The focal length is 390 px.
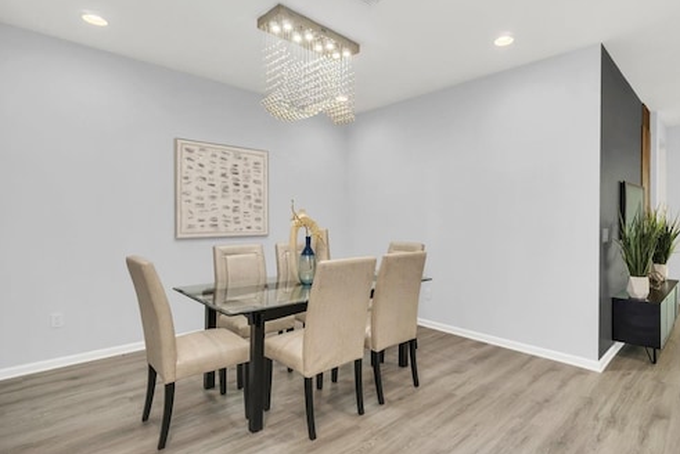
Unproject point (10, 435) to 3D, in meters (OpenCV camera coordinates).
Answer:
(-1.78, 1.14, 2.28)

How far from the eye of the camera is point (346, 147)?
5311mm

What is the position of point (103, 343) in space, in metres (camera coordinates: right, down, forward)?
(-2.00, 1.00, 3.50)

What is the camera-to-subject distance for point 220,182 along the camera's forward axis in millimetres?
4140

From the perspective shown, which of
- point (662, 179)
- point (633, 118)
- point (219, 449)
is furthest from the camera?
point (662, 179)

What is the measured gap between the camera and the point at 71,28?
313cm

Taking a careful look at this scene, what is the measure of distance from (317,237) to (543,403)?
1.98 m

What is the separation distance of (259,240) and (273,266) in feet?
1.15

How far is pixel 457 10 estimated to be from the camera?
2.58 metres

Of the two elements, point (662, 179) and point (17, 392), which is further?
point (662, 179)

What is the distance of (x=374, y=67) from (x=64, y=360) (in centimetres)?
362

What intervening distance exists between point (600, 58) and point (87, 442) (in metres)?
4.26

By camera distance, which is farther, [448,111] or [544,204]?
[448,111]

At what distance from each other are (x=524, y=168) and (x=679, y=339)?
8.15ft

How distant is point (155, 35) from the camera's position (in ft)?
10.4

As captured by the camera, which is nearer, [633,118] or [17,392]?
[17,392]

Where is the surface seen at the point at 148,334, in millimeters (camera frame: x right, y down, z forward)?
(-1038, 594, 2233)

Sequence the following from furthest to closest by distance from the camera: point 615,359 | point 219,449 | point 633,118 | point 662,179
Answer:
point 662,179
point 633,118
point 615,359
point 219,449

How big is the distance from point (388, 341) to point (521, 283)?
1.60 meters

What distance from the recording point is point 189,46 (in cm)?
335

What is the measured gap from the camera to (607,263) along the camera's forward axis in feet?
10.3

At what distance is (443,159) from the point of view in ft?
13.4

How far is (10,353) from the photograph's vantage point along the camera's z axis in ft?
10.3
